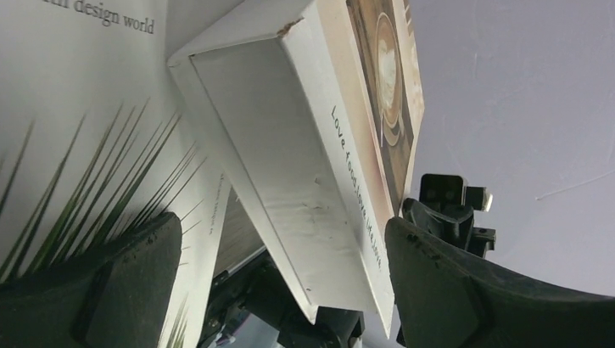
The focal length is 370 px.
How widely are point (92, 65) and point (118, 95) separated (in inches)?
0.50

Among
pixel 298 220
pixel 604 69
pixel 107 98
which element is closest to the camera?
pixel 107 98

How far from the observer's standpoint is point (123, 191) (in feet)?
0.365

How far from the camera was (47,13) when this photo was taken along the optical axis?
0.233 ft

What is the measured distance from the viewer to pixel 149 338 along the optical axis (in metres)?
0.112

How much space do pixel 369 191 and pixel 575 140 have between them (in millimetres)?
543

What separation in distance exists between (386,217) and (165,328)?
0.124 meters

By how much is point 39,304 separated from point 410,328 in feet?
0.332

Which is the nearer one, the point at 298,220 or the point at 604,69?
the point at 298,220

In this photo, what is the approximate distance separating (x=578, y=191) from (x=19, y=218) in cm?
68.3

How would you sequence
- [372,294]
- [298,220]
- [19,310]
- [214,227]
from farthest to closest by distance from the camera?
[214,227] → [372,294] → [298,220] → [19,310]

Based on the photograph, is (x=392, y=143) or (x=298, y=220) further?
(x=392, y=143)

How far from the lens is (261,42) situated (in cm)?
9.6

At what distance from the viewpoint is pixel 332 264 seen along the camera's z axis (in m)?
0.157

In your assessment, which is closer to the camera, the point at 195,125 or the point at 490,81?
the point at 195,125

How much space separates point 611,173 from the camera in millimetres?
550

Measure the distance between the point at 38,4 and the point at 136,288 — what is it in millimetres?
74

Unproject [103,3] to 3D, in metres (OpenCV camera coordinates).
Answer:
(-0.048, -0.040, 0.084)

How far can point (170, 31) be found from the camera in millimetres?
111

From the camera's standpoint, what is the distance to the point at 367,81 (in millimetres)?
168

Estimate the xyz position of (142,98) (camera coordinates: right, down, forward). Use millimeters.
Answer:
(-50, -23, 107)

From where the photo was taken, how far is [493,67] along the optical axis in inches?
22.55

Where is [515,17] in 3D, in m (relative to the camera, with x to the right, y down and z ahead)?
(0.302, -0.228, 0.547)
